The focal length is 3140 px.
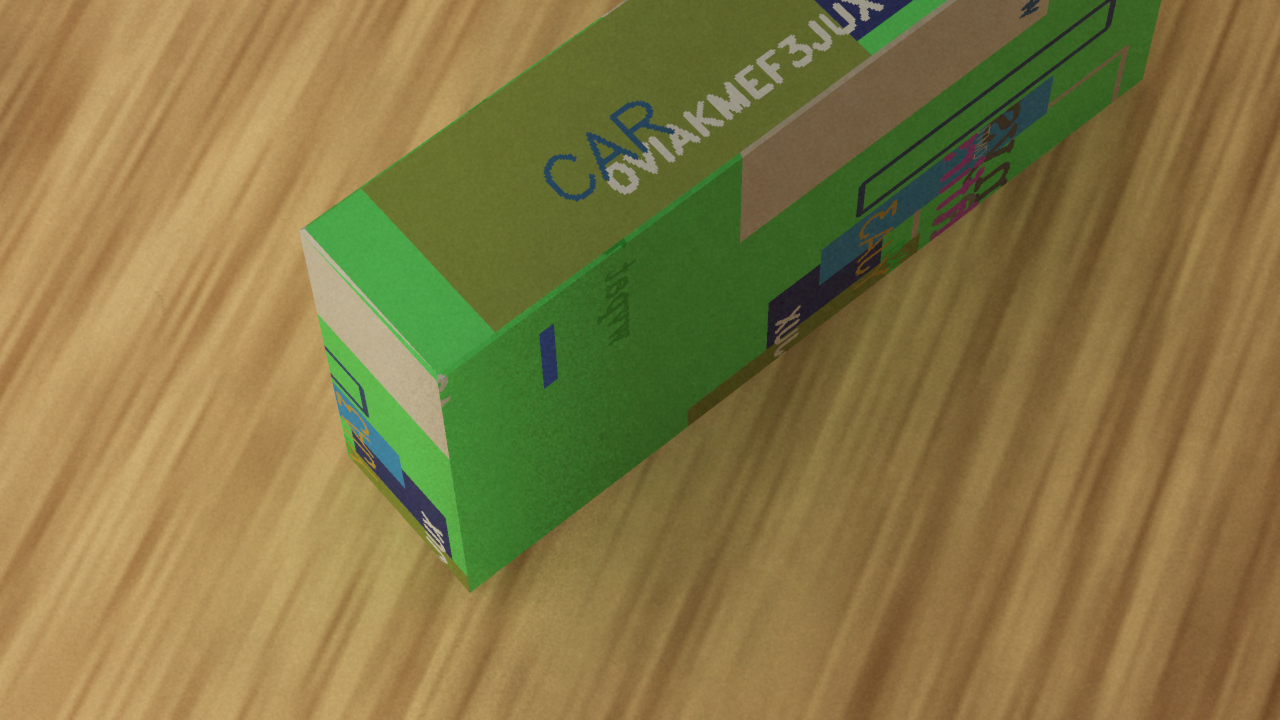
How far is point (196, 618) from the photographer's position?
2.107 feet

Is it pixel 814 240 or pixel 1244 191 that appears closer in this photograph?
pixel 814 240

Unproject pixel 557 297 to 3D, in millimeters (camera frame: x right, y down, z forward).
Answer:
(-15, -11, 568)

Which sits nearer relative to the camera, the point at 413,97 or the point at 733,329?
the point at 733,329

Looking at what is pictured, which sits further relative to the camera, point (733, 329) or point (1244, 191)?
point (1244, 191)

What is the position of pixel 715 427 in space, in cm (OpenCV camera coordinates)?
(1.6, 1.4, 66.1)

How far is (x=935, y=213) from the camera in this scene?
2.196 feet

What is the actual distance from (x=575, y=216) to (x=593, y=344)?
0.032 metres

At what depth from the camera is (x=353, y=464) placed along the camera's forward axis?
65.8 centimetres

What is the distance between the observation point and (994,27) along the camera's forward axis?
24.31 inches

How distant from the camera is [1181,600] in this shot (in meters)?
0.641

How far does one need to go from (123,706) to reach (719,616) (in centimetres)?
12.2

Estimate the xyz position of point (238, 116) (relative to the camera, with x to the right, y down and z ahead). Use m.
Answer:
(-0.089, -0.054, 0.698)

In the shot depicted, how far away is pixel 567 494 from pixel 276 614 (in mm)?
64

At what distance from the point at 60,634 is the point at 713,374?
14.4 centimetres

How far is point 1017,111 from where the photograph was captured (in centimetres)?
65.9

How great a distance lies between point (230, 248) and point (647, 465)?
0.105 m

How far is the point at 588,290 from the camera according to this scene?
575mm

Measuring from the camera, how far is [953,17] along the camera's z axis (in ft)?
1.968

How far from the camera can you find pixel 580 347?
59.1 centimetres

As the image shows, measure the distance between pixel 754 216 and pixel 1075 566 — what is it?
10.6 cm
